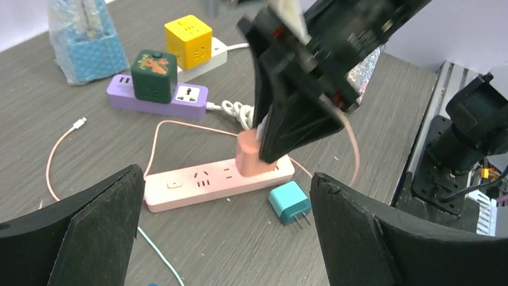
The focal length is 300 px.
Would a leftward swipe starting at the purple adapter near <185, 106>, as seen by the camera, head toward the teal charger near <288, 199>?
no

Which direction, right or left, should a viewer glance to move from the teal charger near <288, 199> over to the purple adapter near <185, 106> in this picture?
left

